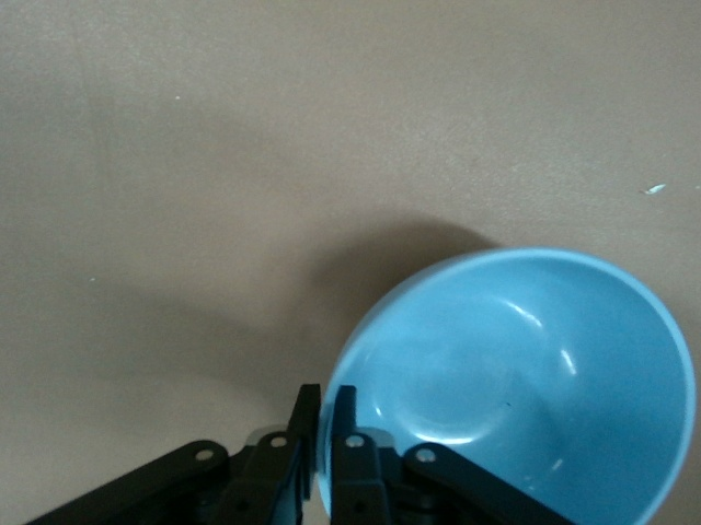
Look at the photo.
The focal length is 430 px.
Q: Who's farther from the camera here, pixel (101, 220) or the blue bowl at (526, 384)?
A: blue bowl at (526, 384)
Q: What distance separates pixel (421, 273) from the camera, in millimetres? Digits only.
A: 160
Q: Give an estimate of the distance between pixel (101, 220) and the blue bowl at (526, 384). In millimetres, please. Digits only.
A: 183
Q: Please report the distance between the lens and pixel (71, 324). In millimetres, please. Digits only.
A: 166
